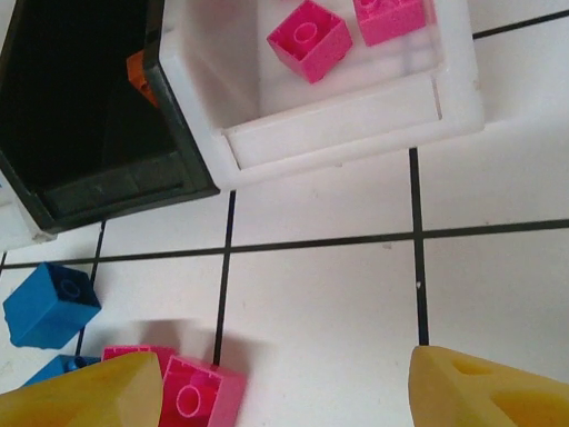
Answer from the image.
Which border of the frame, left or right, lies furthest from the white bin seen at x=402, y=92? Left
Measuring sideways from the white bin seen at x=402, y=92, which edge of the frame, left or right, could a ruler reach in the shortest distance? Right
